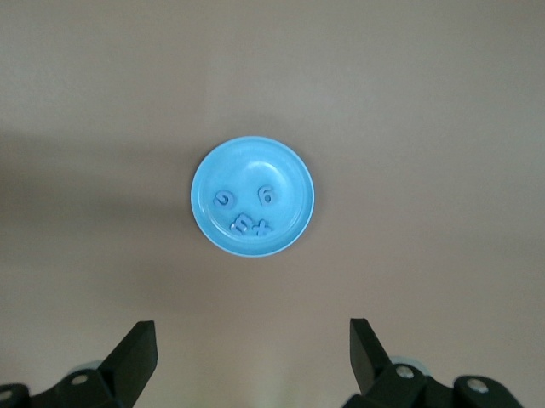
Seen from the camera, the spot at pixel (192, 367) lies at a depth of 62.2 cm.
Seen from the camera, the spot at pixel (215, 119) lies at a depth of 52.1 cm.
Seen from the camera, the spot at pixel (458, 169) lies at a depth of 55.3 cm.
